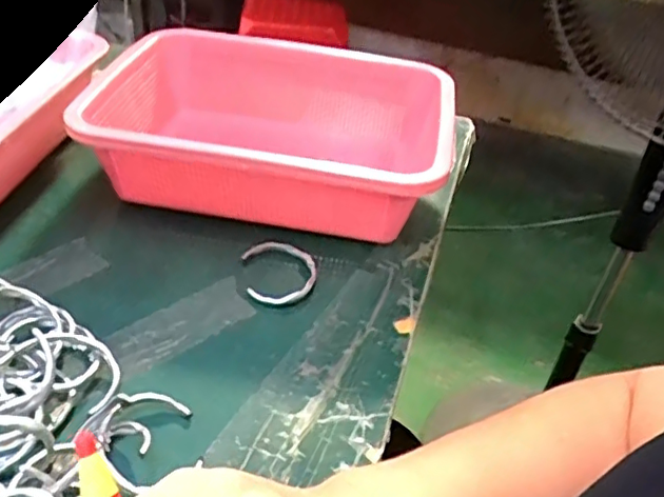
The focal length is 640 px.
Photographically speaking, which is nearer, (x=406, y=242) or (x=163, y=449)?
(x=163, y=449)

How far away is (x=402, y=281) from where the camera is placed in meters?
0.503

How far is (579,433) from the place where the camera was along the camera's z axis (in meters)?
0.293

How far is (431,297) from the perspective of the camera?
148.5 centimetres

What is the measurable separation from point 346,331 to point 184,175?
0.175 m

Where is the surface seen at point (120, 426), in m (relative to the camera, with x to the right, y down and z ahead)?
(-0.122, 0.103, 0.368)

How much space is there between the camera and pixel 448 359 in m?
1.449

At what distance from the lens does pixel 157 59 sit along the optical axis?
1.983 feet

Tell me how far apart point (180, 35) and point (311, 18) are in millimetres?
1097

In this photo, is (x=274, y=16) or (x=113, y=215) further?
(x=274, y=16)

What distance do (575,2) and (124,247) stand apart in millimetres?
496

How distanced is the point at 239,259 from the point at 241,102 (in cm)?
22.4

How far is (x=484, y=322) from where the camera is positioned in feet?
5.101

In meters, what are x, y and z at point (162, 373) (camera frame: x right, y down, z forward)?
(-0.110, 0.081, 0.414)

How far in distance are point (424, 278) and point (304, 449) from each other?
0.183 meters

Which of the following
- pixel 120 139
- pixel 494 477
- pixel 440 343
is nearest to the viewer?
pixel 494 477

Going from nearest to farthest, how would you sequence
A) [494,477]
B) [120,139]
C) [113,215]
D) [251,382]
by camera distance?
[494,477]
[251,382]
[120,139]
[113,215]

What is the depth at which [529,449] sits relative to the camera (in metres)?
0.286

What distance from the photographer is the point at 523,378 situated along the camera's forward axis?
1412mm

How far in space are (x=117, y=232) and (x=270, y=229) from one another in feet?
0.410

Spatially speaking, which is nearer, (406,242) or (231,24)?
(406,242)

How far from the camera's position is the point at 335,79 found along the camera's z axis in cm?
63.4

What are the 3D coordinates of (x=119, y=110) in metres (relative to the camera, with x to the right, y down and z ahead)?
(-0.186, -0.121, 0.558)
